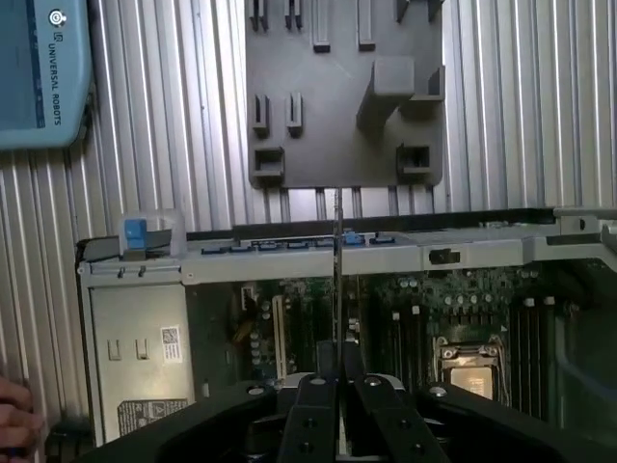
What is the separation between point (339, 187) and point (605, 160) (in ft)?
0.94

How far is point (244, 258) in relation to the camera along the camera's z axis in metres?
0.25

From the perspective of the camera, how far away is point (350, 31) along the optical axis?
39.5cm

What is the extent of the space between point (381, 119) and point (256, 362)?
0.909 ft

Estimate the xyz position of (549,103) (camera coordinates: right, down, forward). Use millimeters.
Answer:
(260, -142, 403)

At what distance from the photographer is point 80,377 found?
0.43 m

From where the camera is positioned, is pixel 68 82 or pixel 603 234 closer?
pixel 603 234

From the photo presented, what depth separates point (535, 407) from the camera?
39.8 centimetres

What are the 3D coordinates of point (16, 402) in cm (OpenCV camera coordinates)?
(-32.7, 18.7, 42.2)

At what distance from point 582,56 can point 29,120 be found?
58.1 centimetres

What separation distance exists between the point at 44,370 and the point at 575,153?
2.101 ft

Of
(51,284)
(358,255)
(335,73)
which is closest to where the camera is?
(358,255)

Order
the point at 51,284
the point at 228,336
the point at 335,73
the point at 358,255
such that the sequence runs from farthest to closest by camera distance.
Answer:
the point at 51,284, the point at 335,73, the point at 228,336, the point at 358,255

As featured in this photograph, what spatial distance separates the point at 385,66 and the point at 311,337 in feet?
0.88

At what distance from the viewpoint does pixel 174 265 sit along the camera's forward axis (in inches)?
9.99

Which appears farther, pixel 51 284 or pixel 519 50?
pixel 51 284

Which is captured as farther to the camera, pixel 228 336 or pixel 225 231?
pixel 225 231

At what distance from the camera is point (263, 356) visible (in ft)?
1.33

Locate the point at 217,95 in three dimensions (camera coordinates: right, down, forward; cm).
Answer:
(-9.8, -15.2, 41.0)

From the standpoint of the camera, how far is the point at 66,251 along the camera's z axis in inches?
16.71

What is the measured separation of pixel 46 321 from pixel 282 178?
0.32 meters

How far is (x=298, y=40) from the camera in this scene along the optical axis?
0.40 metres

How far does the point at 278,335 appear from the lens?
1.283 ft
